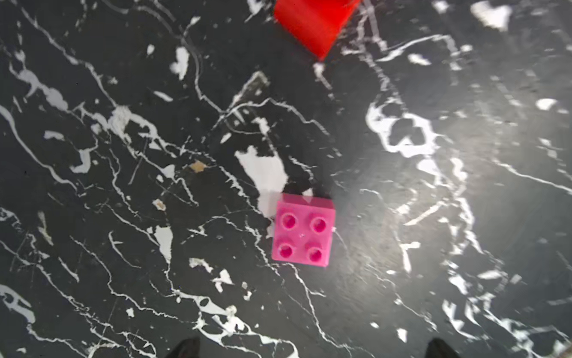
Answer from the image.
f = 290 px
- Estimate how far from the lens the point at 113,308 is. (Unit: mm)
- Roughly 199 mm.
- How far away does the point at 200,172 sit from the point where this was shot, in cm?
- Roughly 17.6 cm.
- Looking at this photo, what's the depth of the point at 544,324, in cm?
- Roughly 17.1 cm.
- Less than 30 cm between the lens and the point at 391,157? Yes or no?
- Yes.
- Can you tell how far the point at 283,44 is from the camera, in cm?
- Roughly 15.7 cm.
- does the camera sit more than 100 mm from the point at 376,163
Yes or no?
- Yes.
